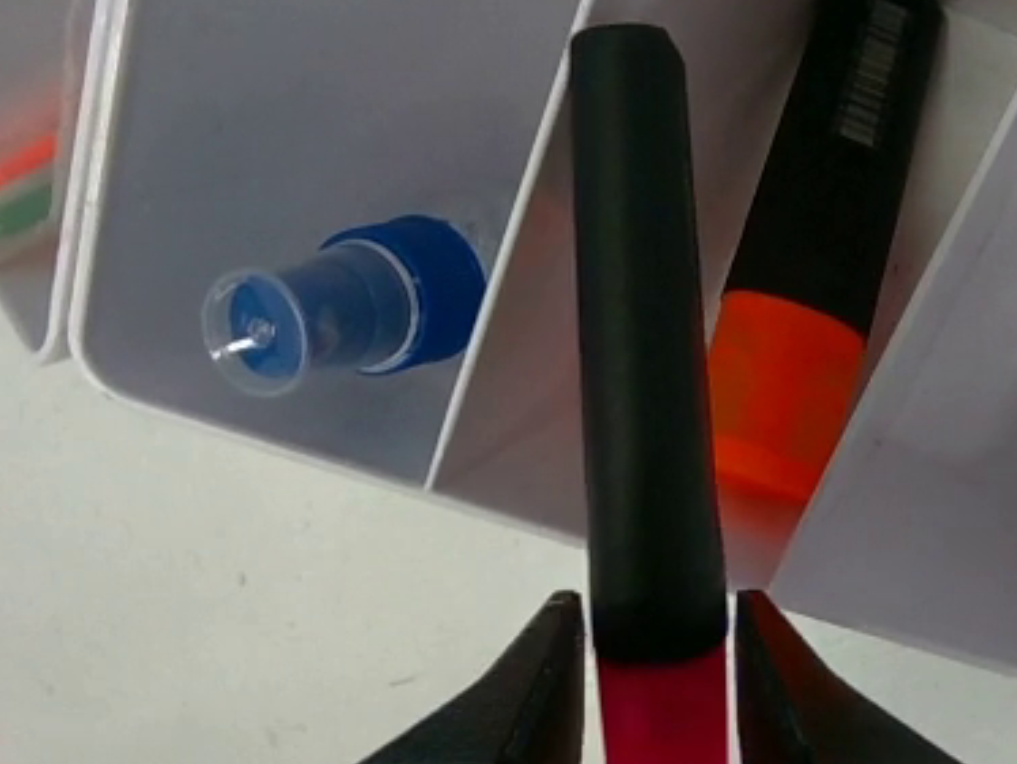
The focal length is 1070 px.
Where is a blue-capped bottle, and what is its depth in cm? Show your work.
Position in the image: (365, 297)
Edges: (328, 240), (361, 375)
Size in pixels = √((361 - 328)² + (375 - 240)²) = 139 px
Actual size ≈ 1.9 cm
Depth = focal length × actual size / size in pixels = 1070 × 1.9 / 139 = 14.6 cm
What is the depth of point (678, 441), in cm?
12.5
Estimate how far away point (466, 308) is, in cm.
16.4
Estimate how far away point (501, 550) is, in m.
0.297
